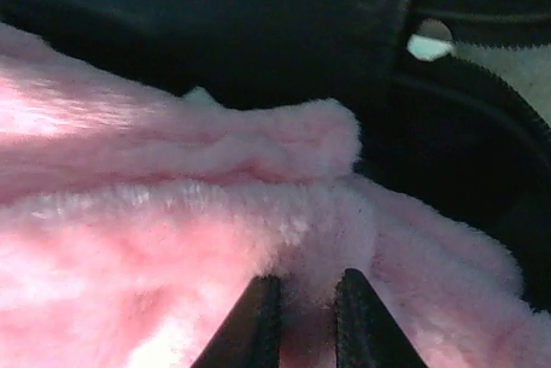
### If you want to line up with the cloth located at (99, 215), is it a left or a right move?
left

